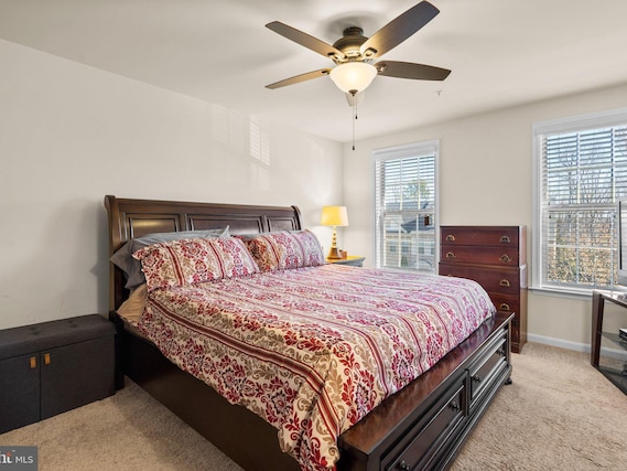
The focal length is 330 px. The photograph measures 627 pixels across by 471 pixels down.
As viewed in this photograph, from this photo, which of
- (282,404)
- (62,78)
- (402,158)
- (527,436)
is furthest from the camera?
(402,158)

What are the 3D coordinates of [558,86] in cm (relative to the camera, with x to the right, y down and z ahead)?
(224, -136, 303)

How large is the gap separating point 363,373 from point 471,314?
1.22 m

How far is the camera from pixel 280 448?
1.32m

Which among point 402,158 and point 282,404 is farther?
point 402,158

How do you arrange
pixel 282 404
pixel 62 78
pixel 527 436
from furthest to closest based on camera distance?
pixel 62 78 → pixel 527 436 → pixel 282 404

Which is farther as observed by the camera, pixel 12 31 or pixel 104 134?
pixel 104 134

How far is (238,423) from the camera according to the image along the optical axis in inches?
60.7

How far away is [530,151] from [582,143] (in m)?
0.42

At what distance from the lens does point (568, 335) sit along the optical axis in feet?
10.8

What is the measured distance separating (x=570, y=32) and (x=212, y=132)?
10.1ft

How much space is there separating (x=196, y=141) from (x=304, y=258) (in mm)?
1617

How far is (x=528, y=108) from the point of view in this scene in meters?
3.47

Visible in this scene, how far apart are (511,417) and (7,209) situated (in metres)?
3.66

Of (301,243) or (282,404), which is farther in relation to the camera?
(301,243)

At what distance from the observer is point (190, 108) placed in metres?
3.31

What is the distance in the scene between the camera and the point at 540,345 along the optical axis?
11.1 feet

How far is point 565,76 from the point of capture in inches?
111

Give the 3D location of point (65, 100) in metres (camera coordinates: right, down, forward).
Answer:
(-1.91, -1.04, 2.56)

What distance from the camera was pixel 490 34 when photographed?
2.21 meters

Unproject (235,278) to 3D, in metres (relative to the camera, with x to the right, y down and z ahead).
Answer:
(-0.62, 0.34, 2.61)

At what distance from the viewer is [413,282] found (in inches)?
96.7

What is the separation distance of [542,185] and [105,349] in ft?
13.9
